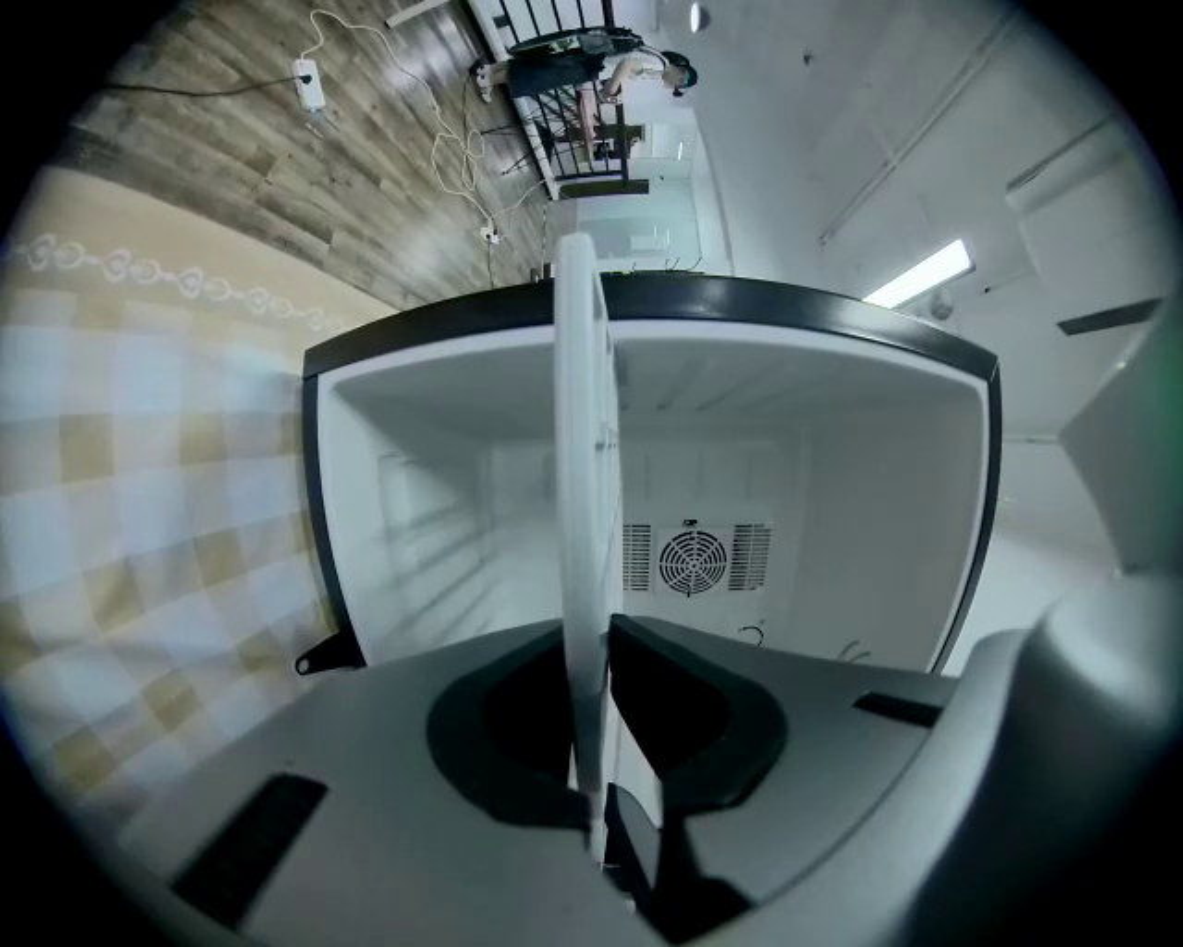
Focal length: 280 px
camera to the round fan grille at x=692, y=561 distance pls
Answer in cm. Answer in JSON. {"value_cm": 27.0}
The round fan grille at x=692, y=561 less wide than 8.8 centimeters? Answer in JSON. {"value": true}
